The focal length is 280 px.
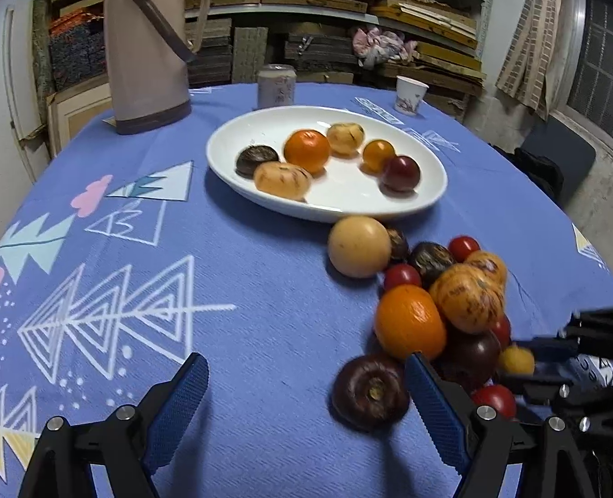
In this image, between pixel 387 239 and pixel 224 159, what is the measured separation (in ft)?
0.601

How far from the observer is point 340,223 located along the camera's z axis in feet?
0.612

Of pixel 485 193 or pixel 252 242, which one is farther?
pixel 485 193

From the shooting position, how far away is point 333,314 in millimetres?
173

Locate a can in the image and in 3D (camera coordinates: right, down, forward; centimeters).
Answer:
(277,86), at (-4.7, -26.9, 40.3)

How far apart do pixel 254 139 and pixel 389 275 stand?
0.818 ft

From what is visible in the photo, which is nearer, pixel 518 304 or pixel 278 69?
pixel 518 304

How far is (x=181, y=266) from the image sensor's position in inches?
7.50

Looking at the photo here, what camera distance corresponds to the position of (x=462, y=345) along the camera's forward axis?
12.8 centimetres

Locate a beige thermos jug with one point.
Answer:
[148,54]

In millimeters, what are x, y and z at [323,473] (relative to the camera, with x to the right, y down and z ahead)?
(8, 107, 102)

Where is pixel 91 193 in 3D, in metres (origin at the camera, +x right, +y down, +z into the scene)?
(-0.258, -0.076, 0.259)

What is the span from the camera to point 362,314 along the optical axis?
17.5 cm

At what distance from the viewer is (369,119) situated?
1.193 ft

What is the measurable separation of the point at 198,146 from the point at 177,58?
205 mm

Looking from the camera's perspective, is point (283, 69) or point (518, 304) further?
point (283, 69)

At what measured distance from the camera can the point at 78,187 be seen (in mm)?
269

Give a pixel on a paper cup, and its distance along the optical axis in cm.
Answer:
[410,94], 52.0 cm

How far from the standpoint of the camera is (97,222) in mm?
221

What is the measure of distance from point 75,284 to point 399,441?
0.255 metres
